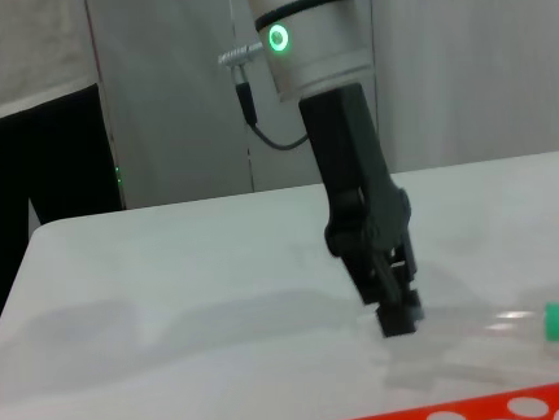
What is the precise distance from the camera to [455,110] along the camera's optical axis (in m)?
1.431

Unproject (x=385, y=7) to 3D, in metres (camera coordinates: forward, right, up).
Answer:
(1.805, 0.244, 0.466)

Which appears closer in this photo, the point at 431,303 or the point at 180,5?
the point at 431,303

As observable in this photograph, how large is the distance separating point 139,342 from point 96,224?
234 mm

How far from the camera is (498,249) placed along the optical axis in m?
0.646

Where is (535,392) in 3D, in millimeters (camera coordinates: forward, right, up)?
(365, 116, -83)

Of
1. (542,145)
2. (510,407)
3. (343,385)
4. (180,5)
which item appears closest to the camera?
(510,407)

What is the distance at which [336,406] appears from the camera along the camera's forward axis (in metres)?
0.460

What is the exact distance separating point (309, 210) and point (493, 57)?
23.58 inches

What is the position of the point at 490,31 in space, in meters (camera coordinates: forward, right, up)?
(1.210, 0.323, 0.273)

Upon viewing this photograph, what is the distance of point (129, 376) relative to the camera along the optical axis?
502 millimetres

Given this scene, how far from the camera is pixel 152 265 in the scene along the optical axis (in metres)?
0.656

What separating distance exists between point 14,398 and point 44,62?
0.906 metres

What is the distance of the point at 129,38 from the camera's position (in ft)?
6.535

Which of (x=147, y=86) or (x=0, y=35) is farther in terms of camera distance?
(x=147, y=86)

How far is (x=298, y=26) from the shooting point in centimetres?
42.0

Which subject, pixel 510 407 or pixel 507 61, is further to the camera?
pixel 507 61

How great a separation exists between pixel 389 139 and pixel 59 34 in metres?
0.925

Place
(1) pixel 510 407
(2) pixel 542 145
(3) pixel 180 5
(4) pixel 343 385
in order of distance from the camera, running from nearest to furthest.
(1) pixel 510 407
(4) pixel 343 385
(2) pixel 542 145
(3) pixel 180 5

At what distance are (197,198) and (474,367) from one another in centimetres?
171.6

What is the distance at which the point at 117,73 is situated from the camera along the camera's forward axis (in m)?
2.026

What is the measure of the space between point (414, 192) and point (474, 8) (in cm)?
59.8

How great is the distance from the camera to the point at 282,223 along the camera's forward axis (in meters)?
0.725
